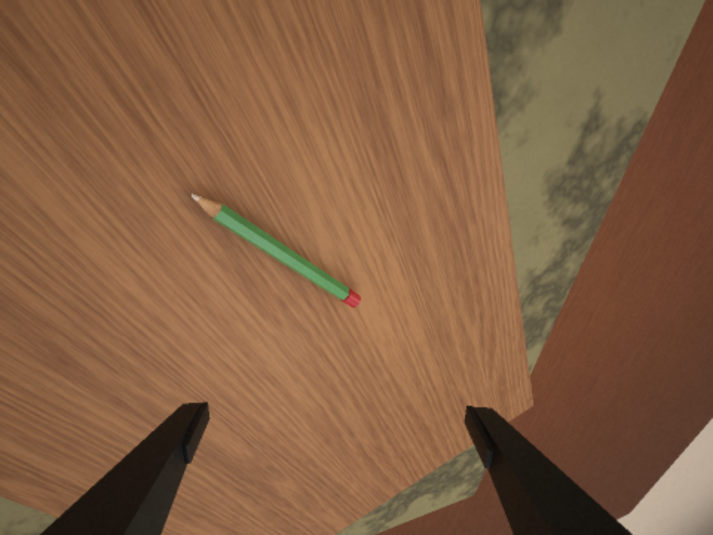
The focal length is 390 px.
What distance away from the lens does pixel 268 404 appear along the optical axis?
0.269m

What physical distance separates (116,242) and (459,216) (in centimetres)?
19.7

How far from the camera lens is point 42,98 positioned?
5.33 inches

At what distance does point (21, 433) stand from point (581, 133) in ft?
1.253

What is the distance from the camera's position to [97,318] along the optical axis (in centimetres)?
18.6

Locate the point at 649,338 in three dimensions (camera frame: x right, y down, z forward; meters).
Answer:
(1.716, 0.416, 2.421)

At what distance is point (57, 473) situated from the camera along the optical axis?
22.3 cm

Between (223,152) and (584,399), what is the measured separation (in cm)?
288.5

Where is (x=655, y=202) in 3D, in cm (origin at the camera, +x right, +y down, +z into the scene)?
(124.1, -27.1, 171.8)

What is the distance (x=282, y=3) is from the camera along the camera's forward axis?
154mm

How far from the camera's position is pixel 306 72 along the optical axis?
171 millimetres

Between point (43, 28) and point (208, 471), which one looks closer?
point (43, 28)

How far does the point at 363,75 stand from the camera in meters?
0.183

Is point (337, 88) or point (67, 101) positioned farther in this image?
point (337, 88)

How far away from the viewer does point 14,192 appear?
14.6 centimetres

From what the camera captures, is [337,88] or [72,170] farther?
[337,88]

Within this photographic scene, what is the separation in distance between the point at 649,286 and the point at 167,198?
2.471m
